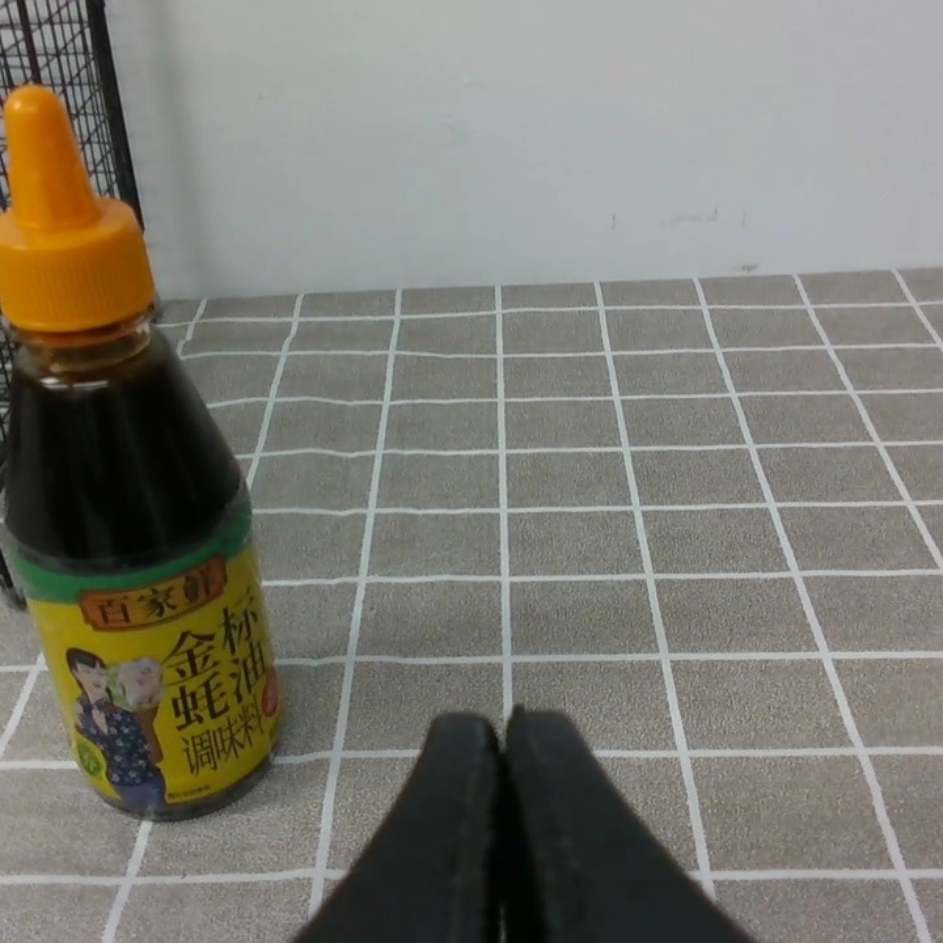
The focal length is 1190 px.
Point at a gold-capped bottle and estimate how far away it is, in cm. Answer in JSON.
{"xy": [126, 486], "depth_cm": 26.6}
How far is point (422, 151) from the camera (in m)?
0.563
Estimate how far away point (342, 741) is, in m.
0.344
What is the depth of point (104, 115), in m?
0.533
